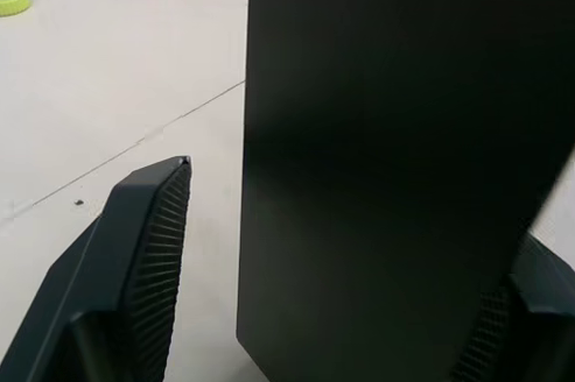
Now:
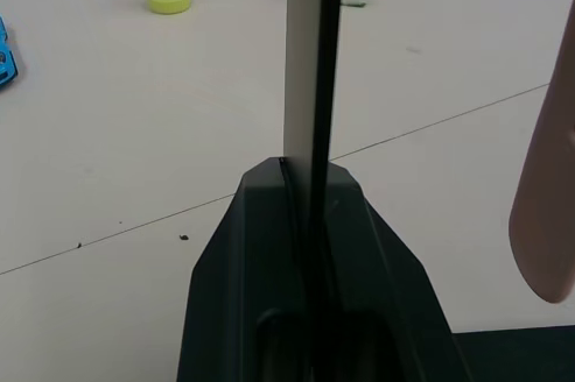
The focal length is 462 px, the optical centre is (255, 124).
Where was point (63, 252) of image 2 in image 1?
out of view
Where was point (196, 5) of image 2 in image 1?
[38, 1]
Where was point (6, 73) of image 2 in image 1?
out of view
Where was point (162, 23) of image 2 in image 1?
[6, 24]
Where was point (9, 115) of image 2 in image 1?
out of view
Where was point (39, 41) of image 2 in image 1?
out of view
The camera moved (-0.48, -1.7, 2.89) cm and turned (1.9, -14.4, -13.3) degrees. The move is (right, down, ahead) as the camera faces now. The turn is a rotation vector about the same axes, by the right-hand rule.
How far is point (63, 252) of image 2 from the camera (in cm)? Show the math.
Match in image 1: out of view, so can't triangulate
Depth ≈ 17.9 cm
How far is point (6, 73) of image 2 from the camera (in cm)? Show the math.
Match in image 1: out of view, so can't triangulate
Depth ≈ 27.5 cm
